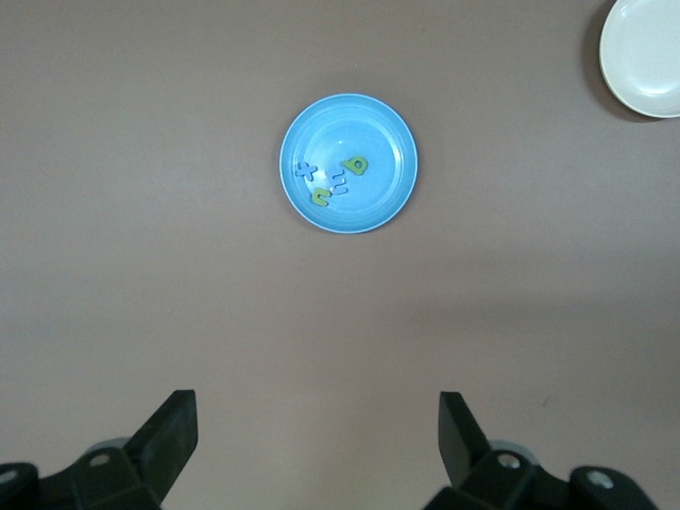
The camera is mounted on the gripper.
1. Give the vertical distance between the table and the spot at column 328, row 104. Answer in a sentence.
Relative to the table, the height of the spot at column 328, row 104 is 1.6 cm.
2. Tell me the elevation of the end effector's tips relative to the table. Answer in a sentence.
The fingertips are 47.4 cm off the table.
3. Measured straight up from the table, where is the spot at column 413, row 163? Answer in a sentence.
Measured up from the table, the spot at column 413, row 163 is at 2.1 cm.
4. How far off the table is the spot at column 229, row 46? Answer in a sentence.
Measured up from the table, the spot at column 229, row 46 is at 0.0 cm.
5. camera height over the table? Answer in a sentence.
The lens's height over the table is 63.0 cm.
